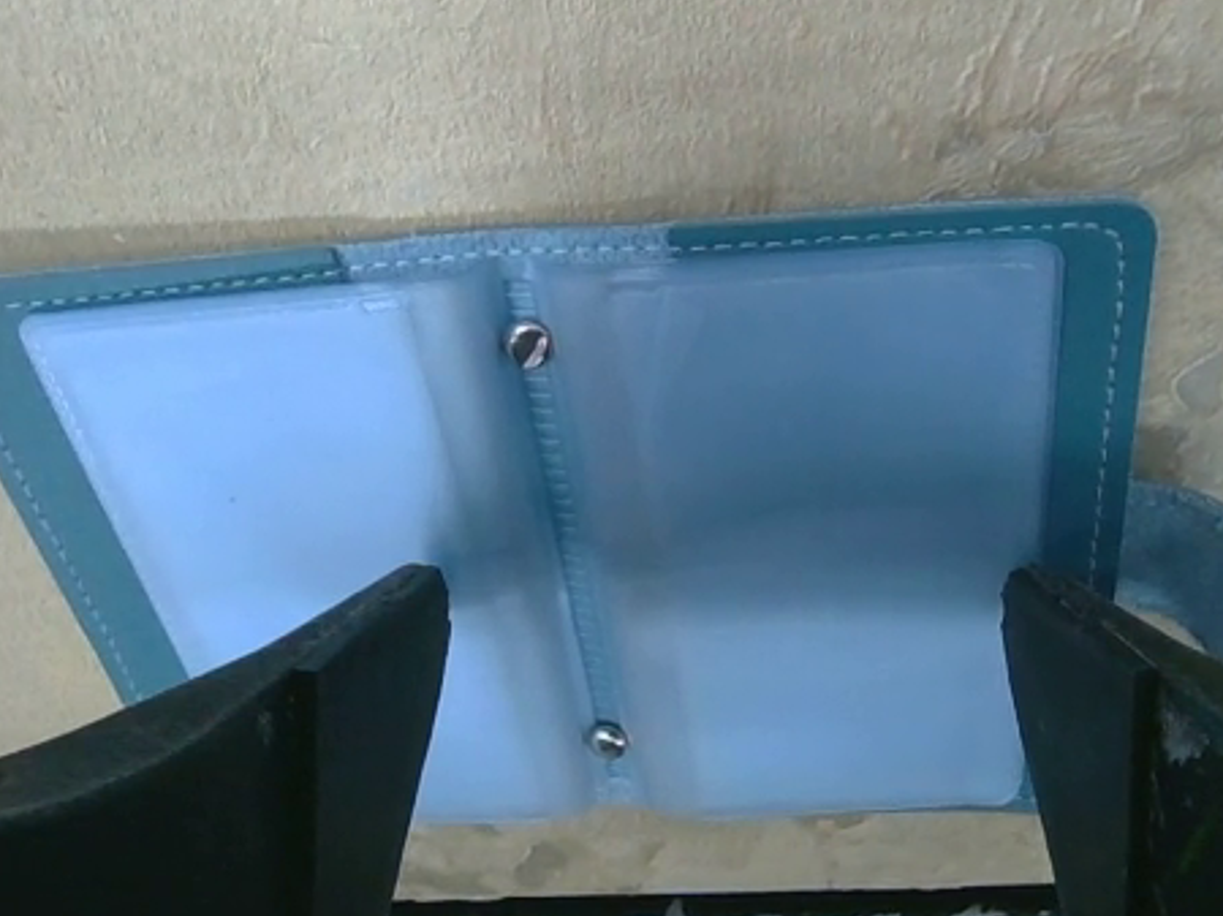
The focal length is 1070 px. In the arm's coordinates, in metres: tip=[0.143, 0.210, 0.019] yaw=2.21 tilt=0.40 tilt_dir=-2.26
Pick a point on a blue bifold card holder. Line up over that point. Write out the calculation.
Blue bifold card holder: pixel (724, 474)
Going straight down, the gripper lands at: (727, 573)
Offset right in the image ≈ 0.000 m
Offset up in the image ≈ 0.016 m
Image right, in the arm's axes = (cos(yaw), sin(yaw)) = (cos(2.21), sin(2.21)) = (-0.597, 0.803)
Image up, in the arm's axes = (-sin(yaw), cos(yaw)) = (-0.803, -0.597)
Move = offset right * image right + offset up * image up = 0.000 * (-0.597, 0.803) + 0.016 * (-0.803, -0.597) = (-0.013, -0.010) m
Goal = tip + move = (0.143, 0.210) + (-0.013, -0.010) = (0.130, 0.200) m
Distance to move = sqrt((-0.013)^2 + (-0.010)^2) = 0.016 m
Lined up already (within 0.02 m)? 0.016 < 0.02, so yes
